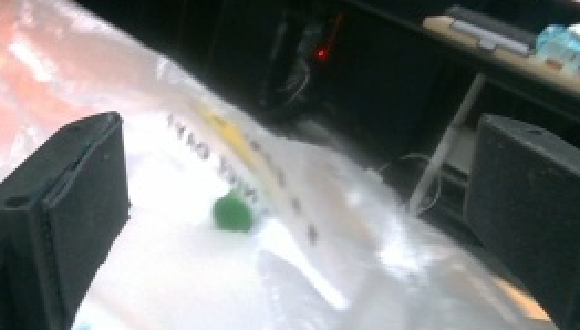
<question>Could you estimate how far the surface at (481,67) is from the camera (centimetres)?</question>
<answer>109</answer>
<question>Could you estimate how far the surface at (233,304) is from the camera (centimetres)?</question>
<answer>37</answer>
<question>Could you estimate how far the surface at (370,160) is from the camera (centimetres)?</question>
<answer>202</answer>
